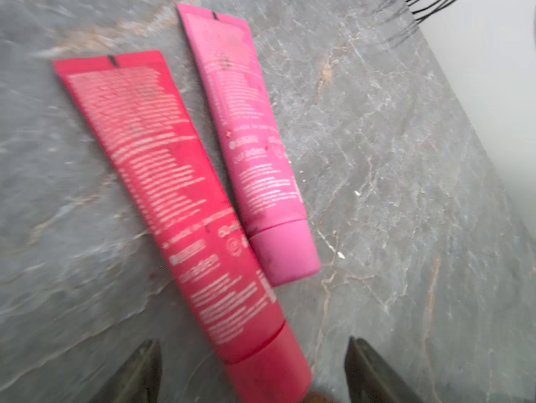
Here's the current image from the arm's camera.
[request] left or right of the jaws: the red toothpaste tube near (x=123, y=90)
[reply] left
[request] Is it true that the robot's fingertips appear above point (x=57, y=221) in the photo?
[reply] no
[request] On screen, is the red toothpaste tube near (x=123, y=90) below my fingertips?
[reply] no
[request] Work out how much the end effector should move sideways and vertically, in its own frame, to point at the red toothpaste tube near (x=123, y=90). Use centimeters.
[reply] left: 5.3, then up: 6.9
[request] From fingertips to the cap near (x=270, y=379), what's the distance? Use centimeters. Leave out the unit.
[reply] 1.4
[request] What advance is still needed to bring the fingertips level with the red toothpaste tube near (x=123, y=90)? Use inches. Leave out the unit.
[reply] 2.4
